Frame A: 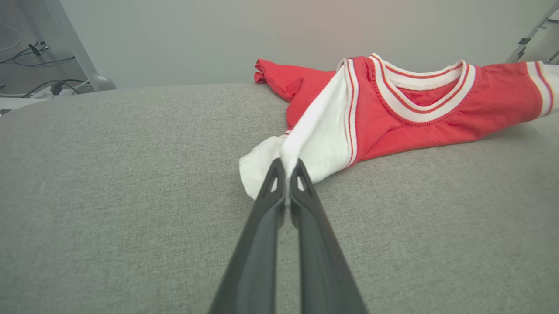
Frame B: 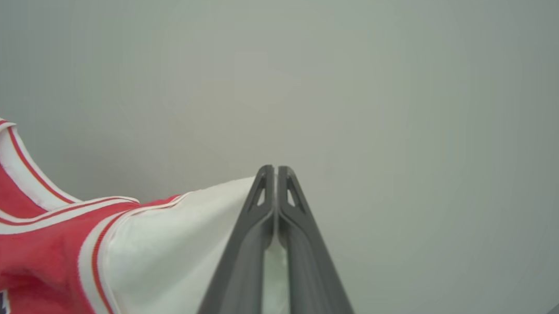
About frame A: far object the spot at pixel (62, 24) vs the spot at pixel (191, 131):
spot at pixel (62, 24)
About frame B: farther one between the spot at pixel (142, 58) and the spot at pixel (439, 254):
spot at pixel (439, 254)
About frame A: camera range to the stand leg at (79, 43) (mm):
423
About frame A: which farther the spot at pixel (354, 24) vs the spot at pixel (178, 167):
spot at pixel (354, 24)
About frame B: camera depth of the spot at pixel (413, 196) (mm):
348
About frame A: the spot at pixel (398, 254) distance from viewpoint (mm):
161
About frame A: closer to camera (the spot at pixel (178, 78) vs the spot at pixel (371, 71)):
spot at pixel (371, 71)
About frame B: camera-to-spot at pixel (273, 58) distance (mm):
309
